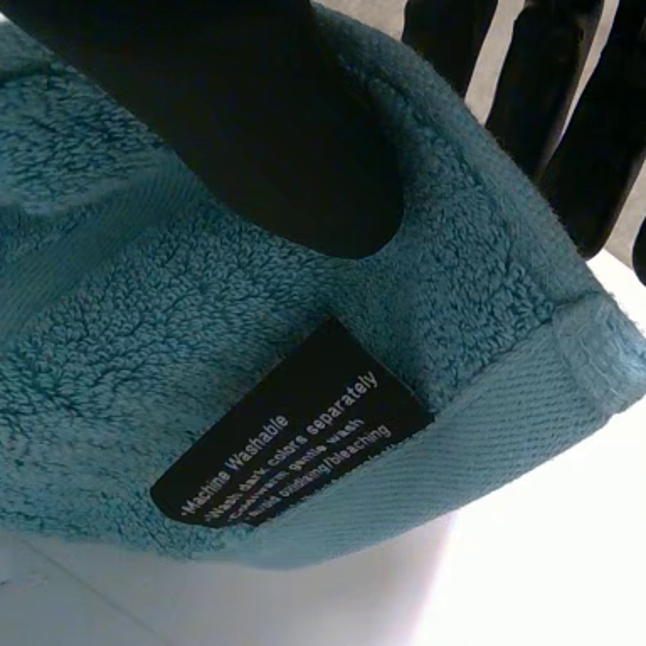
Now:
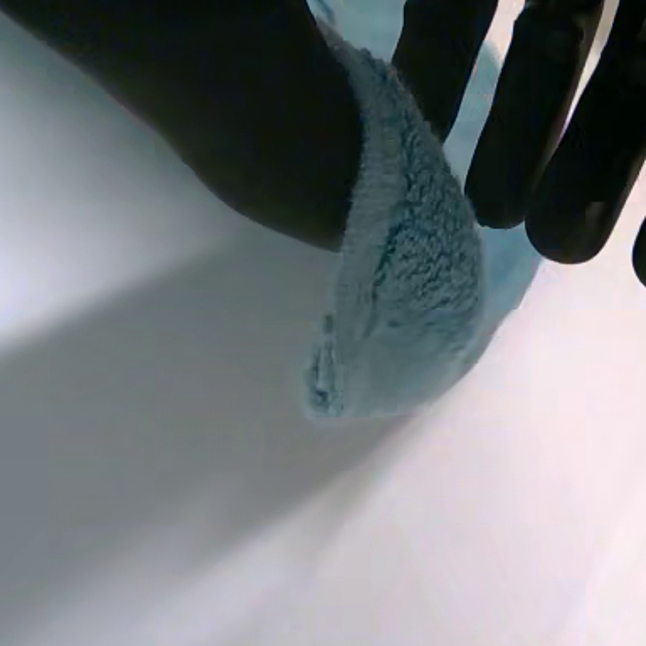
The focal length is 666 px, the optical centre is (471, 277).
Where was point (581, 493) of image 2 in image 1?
out of view
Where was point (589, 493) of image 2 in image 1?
out of view
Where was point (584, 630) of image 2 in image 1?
out of view
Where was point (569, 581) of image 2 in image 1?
out of view
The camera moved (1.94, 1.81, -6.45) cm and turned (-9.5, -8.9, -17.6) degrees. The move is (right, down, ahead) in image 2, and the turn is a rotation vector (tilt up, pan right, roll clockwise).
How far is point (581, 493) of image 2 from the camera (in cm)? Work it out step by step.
Match in image 1: out of view, so can't triangulate
Estimated depth ≈ 35.3 cm
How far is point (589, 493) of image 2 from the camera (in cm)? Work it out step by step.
Match in image 1: out of view, so can't triangulate
Estimated depth ≈ 35.8 cm
